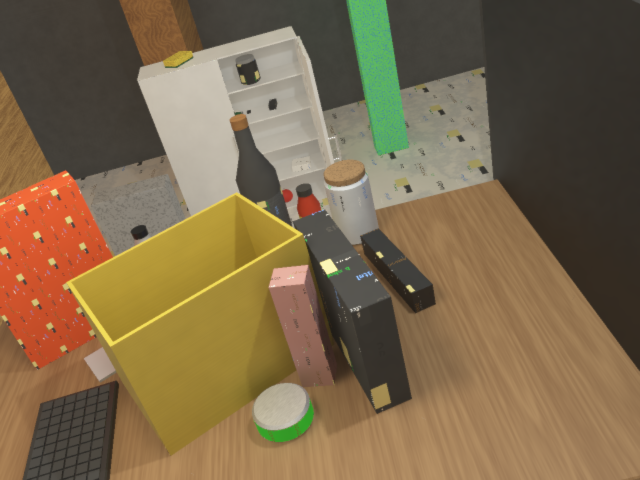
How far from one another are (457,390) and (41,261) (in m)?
0.709

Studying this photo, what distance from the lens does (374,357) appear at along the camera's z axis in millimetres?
853

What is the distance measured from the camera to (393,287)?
3.685 feet

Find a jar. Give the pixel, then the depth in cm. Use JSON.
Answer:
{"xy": [350, 199], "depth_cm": 119.2}

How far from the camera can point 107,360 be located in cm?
112.8

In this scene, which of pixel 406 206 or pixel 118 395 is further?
pixel 406 206

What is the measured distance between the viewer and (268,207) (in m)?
1.179

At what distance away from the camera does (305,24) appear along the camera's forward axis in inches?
137.30

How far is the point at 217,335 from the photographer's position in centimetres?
89.9

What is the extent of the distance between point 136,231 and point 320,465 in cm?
57.6

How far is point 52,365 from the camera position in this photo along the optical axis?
1.158m

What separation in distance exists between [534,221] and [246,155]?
53.0 cm

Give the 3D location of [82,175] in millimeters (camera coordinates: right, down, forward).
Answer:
(-1376, -374, 3736)

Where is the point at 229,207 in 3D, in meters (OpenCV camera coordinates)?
(-0.150, -0.054, 1.066)

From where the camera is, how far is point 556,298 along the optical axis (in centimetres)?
101.8

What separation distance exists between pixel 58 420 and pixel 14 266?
0.862ft

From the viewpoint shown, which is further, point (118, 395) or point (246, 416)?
point (118, 395)

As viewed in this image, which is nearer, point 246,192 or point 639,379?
point 639,379
